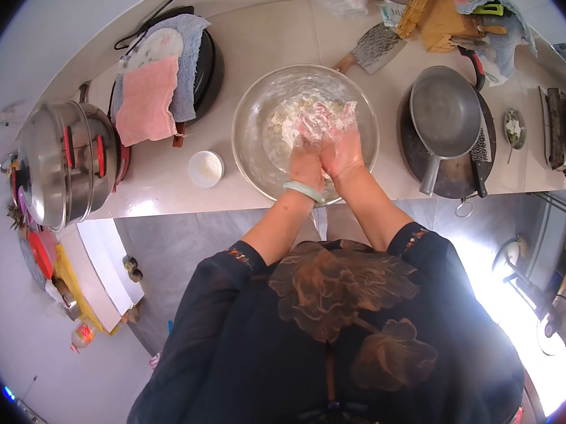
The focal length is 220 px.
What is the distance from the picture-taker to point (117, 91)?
36.0 cm

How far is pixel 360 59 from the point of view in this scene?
0.406m

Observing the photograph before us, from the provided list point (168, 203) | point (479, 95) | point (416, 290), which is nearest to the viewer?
point (416, 290)

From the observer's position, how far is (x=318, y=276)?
9.32 inches

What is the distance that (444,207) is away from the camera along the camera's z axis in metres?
1.055

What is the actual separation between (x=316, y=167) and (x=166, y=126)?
11.95 inches

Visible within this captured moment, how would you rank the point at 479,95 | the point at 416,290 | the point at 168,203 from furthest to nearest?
1. the point at 168,203
2. the point at 479,95
3. the point at 416,290

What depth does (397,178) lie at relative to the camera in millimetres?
525

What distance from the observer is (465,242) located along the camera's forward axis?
1.082 m

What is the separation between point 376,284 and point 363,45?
20.60 inches

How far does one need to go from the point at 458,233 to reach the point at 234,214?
1.483m

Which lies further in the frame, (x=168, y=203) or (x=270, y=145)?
(x=168, y=203)

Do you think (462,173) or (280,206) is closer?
(280,206)

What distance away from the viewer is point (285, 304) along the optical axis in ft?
0.701

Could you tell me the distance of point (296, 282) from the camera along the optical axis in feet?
0.772

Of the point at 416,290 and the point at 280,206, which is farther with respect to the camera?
the point at 280,206

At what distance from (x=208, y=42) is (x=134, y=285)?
1.878 m

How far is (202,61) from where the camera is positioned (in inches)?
13.64

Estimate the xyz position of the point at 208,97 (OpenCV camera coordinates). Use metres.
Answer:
(-0.171, -0.261, 0.428)

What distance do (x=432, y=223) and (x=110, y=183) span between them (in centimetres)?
150.5

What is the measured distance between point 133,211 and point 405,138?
2.806ft

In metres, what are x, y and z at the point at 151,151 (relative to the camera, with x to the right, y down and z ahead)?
(-0.385, -0.175, 0.540)

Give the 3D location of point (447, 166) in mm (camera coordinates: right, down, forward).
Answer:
(408, -110, 422)
